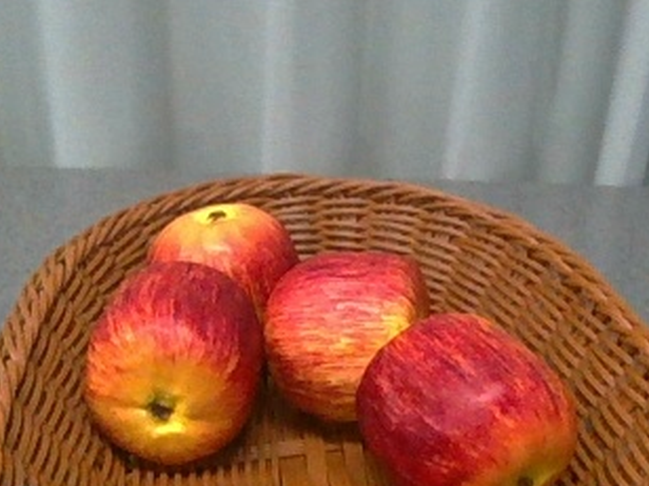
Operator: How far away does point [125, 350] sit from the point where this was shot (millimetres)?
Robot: 291 millimetres
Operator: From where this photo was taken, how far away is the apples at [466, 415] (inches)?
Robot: 10.3 inches
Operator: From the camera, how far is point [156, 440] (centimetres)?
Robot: 29.8 centimetres
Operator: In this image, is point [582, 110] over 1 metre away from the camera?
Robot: No
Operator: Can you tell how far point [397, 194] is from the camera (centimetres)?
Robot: 44.4 centimetres
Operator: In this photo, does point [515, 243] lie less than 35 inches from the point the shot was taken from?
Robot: Yes
